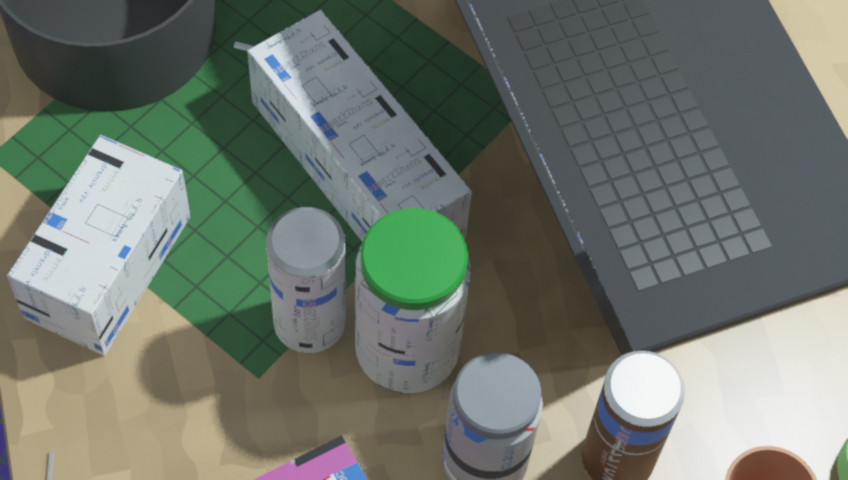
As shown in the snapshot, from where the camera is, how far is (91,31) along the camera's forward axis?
1.388 m

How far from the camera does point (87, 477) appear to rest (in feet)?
3.991

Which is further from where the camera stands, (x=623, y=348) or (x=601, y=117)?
(x=601, y=117)

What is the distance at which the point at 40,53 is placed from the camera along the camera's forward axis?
1.302 m

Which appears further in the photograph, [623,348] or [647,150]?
[647,150]

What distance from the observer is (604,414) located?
1.135 metres

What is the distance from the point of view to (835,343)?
1287 mm

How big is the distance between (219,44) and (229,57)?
0.050 ft

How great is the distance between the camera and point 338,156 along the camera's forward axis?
126.0 centimetres

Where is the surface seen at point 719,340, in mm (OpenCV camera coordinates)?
(220, 75, 1285)

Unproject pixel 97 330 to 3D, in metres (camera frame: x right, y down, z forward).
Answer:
(-0.231, 0.064, 1.222)

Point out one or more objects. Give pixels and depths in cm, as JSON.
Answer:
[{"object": "jar", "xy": [491, 419], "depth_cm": 111.1}, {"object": "can", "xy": [307, 279], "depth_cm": 115.5}]

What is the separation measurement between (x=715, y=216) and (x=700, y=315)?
86 millimetres

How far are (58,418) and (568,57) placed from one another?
490 millimetres

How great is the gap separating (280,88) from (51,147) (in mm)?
195

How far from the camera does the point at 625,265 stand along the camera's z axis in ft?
4.258

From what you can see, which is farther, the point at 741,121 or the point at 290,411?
the point at 741,121

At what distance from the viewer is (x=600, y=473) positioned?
1.205 m
